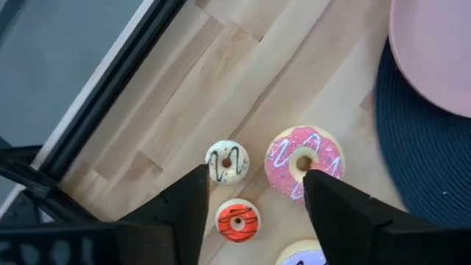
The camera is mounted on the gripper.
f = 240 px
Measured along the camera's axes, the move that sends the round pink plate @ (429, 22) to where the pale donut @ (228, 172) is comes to 8.1 in to the left, 6.1 in down and 0.7 in forward.
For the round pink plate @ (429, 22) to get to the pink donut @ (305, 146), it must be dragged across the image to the left.
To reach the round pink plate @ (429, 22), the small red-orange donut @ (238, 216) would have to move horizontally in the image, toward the right.
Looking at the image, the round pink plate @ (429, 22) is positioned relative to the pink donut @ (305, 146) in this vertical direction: up.
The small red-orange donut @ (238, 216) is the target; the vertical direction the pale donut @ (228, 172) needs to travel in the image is down.
